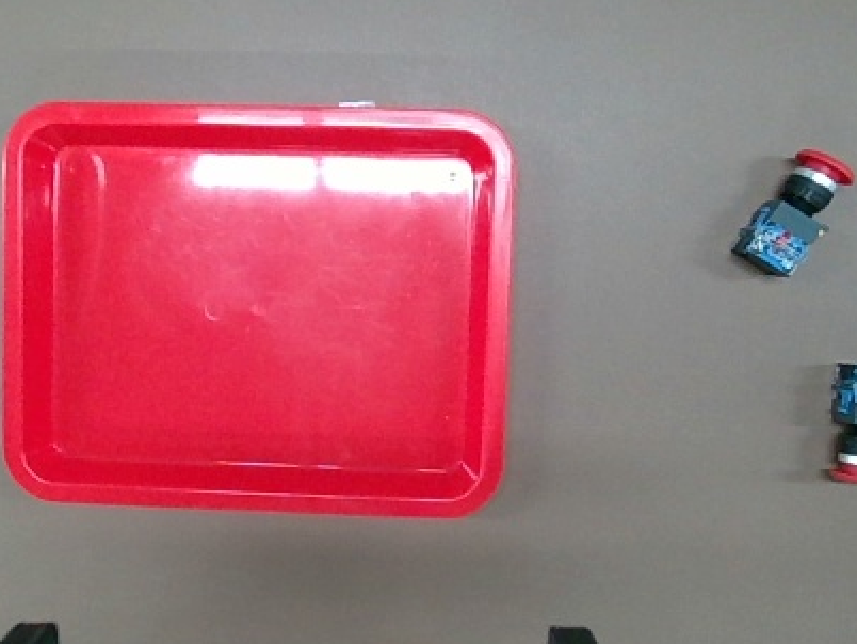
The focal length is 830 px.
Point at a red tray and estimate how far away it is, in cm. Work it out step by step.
Pixel: (254, 122)
Edge pixels: (3, 299), (510, 315)
Size in pixels = √((510 − 3)² + (315 − 299)²) = 507 px
Real size ≈ 33.1 cm
Depth = focal length × real size ÷ size in pixels = 830 × 33.1 ÷ 507 = 54.2 cm
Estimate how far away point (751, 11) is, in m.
0.54
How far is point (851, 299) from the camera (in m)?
0.55
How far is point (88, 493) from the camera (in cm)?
55.0
